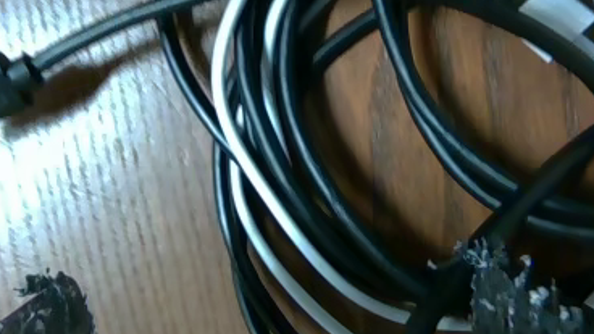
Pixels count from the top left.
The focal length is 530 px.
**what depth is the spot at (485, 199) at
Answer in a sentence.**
Measured from the camera, the spot at (485, 199) is 12.8 cm away.

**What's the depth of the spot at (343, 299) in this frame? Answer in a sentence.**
The spot at (343, 299) has a depth from the camera of 14.1 cm.

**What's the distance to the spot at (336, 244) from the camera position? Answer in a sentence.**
In this image, the depth of the spot at (336, 244) is roughly 13.2 cm.

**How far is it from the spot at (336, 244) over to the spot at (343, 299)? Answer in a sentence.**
The Euclidean distance from the spot at (336, 244) to the spot at (343, 299) measures 1.8 cm.

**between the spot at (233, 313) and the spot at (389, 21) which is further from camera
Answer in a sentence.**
Between the spot at (389, 21) and the spot at (233, 313), the one that lies farther from the camera is the spot at (233, 313).

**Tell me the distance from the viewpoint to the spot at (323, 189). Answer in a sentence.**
The depth of the spot at (323, 189) is 12.9 cm.

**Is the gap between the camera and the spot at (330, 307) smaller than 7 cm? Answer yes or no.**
No

